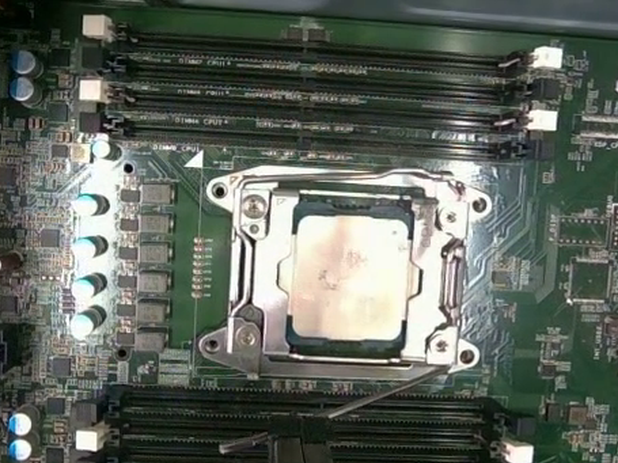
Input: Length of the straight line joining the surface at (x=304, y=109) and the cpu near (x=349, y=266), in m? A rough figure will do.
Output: about 0.06 meters
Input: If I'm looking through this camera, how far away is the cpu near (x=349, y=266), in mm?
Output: about 191 millimeters
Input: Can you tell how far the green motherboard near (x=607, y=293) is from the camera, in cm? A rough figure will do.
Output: about 21 centimeters
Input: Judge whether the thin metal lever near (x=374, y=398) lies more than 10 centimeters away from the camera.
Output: yes
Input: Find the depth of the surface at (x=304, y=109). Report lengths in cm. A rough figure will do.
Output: about 19 centimeters
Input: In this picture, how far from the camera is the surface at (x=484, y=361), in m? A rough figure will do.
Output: about 0.21 meters
